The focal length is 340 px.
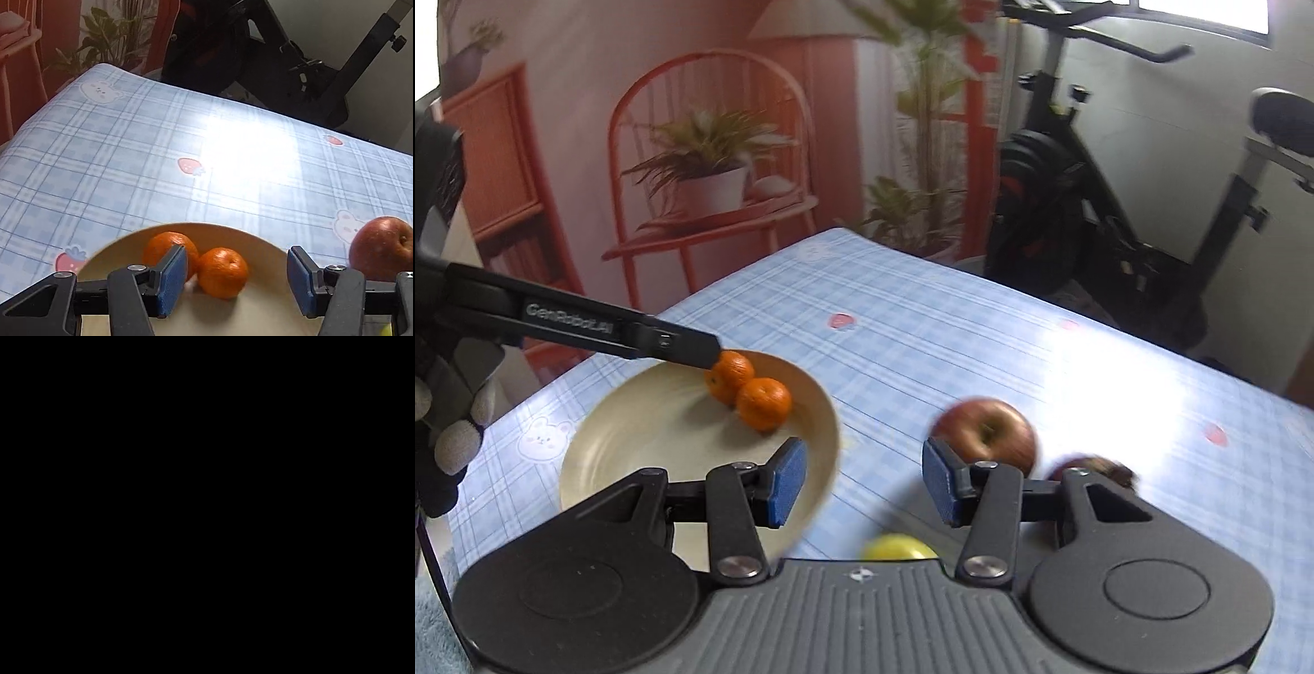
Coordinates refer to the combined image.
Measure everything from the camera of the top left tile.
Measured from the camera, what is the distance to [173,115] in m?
0.411

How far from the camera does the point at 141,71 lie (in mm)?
1072

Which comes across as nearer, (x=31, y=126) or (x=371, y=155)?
(x=31, y=126)

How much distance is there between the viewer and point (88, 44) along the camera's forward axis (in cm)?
80.4

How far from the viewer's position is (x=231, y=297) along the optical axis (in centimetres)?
22.8

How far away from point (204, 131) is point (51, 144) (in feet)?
0.588

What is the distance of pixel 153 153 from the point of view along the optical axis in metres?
0.351

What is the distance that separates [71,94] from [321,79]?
810mm

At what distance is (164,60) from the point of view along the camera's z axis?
48.34 inches

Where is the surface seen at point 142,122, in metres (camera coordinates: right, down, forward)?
(-0.075, -0.054, 0.388)

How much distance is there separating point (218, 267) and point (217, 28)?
101.6 cm

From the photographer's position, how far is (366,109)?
124.0cm

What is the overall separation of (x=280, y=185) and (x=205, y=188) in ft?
0.276

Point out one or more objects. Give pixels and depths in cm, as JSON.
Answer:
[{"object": "red apple", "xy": [384, 246], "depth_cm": 23.9}, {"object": "cream bowl", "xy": [274, 251], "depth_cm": 25.0}]

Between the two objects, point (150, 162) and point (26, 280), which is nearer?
point (26, 280)

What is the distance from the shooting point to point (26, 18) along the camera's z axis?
60.1 centimetres

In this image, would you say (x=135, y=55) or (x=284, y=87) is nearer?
(x=135, y=55)

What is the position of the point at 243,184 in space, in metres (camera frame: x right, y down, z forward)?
(0.038, 0.017, 0.343)
